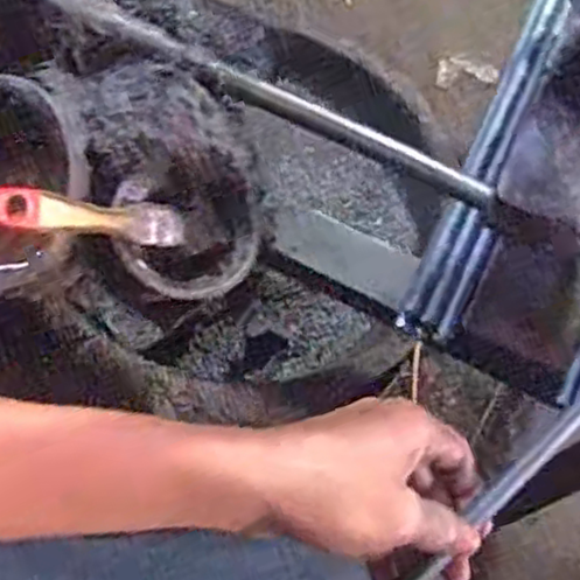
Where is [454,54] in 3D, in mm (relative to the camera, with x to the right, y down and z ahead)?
(267, -382, 1303)

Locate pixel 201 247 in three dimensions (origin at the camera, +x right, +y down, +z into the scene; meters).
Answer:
(-0.054, -0.026, 0.491)

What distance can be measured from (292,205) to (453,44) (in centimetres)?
89.7

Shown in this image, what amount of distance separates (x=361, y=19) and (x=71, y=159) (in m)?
0.938

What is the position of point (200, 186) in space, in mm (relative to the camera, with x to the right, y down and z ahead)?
(-53, -62, 475)

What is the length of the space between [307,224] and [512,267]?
13.3 cm

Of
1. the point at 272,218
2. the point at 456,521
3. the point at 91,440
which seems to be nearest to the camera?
the point at 91,440

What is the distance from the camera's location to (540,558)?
110.9 cm

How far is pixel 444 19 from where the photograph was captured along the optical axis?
129.0cm

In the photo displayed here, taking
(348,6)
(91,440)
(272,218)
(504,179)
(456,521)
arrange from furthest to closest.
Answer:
(348,6) > (272,218) > (504,179) > (456,521) > (91,440)

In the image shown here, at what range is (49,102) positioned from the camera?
459 mm

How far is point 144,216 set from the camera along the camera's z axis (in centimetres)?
45.5

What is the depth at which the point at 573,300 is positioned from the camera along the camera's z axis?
19.56 inches

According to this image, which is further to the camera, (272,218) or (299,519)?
(272,218)

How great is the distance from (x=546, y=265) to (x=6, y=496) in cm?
34.2

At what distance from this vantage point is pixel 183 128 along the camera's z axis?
0.454 metres

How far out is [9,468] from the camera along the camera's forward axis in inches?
12.66

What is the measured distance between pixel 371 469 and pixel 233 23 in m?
0.366

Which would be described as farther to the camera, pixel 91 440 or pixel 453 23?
pixel 453 23

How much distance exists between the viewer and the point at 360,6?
128.2 centimetres

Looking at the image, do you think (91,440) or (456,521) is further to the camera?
(456,521)

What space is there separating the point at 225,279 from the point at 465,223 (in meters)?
0.154

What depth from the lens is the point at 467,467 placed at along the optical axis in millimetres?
409
